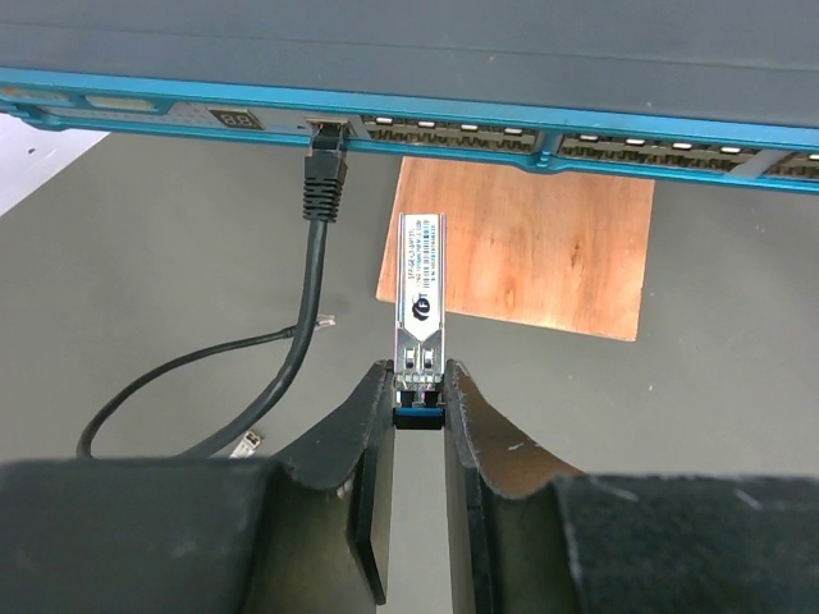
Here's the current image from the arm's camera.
Question: With the camera at the origin and axes x right, y down, z forward, what are the coordinates of the port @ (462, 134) in cm?
Answer: (1.6, -5.8, 16.8)

Question: xyz of the silver module relative to the camera, in cm, axes x right, y down, z forward.
Answer: (0.2, -2.1, 13.9)

